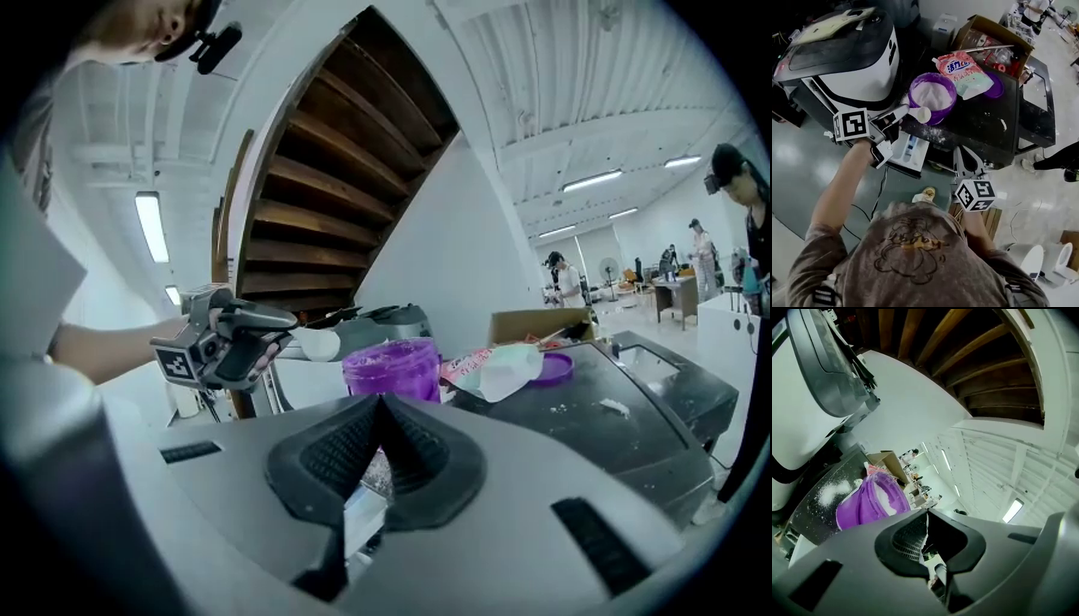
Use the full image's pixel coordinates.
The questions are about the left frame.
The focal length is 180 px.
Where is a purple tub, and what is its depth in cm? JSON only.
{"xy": [395, 366], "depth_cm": 23.8}
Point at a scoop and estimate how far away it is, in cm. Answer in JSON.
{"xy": [319, 345], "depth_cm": 20.5}
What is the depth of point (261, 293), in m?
1.405
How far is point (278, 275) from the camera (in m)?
1.380
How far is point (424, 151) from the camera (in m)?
1.358
